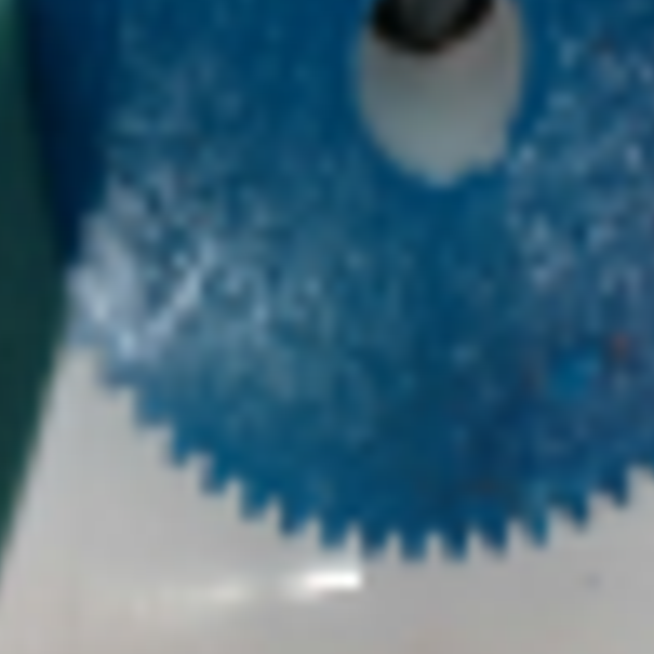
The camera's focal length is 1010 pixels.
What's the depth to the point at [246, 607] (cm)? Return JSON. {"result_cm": 30.2}
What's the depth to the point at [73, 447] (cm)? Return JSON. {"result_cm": 28.7}
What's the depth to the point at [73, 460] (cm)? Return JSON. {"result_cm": 28.8}
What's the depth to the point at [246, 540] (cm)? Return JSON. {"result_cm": 29.5}
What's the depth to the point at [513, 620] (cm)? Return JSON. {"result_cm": 30.1}
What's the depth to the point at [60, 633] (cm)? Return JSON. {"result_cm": 30.7}
